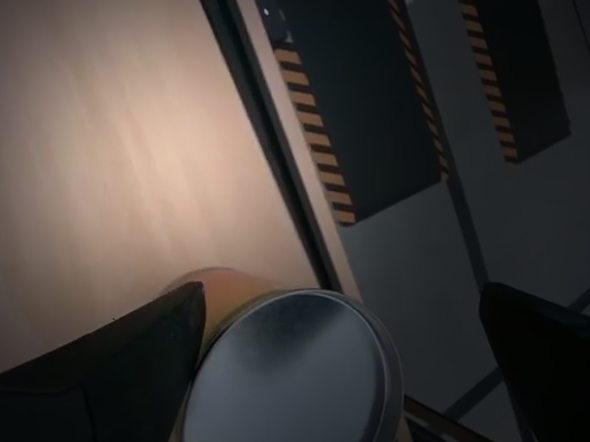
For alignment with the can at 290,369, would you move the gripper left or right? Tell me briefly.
Left, judging by the image.
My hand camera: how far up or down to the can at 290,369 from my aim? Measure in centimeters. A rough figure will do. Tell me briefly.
A correction of 3 centimeters down.
